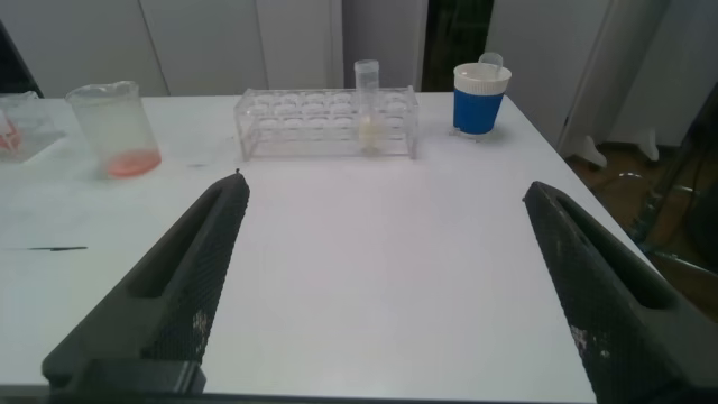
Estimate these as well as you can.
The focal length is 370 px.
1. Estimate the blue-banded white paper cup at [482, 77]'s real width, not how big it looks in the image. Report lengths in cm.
About 6.5 cm.
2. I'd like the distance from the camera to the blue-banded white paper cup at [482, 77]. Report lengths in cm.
It's roughly 50.8 cm from the lens.
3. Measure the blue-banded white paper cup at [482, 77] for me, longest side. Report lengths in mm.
Estimated 110 mm.
